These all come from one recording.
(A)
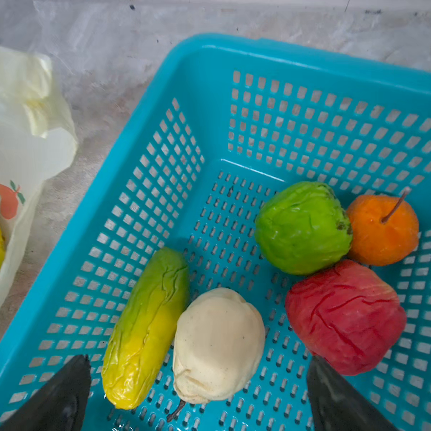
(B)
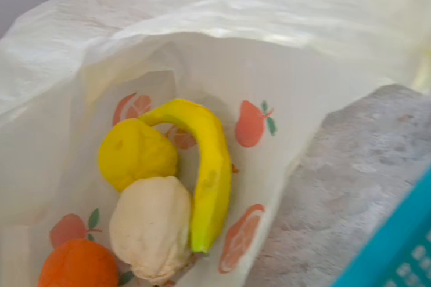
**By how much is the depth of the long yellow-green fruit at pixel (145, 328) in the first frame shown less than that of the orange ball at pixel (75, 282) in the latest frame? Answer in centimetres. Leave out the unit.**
14.0

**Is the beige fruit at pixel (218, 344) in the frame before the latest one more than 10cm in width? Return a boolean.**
False

